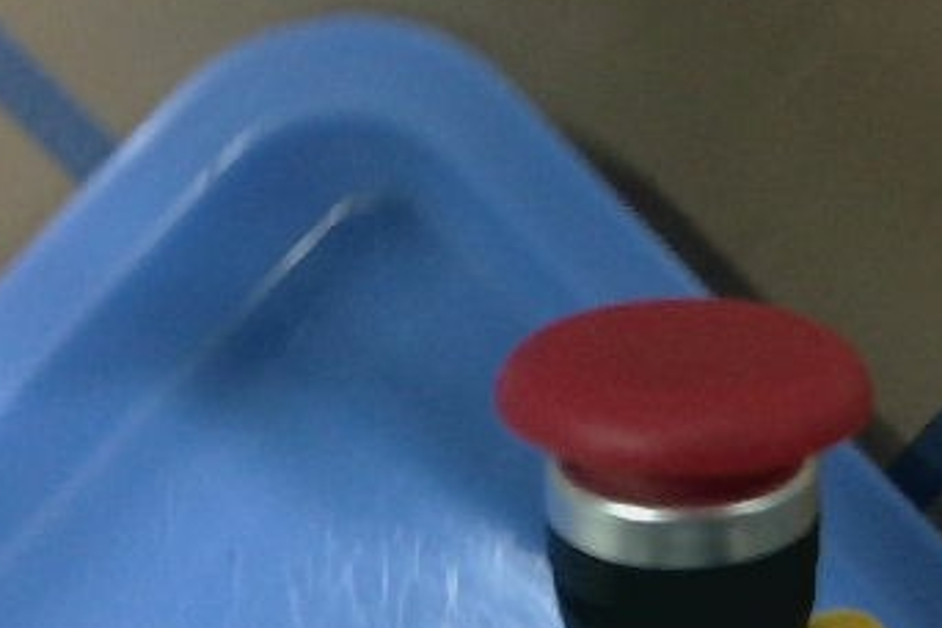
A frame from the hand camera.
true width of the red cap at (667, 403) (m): 0.038
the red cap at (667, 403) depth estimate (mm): 129
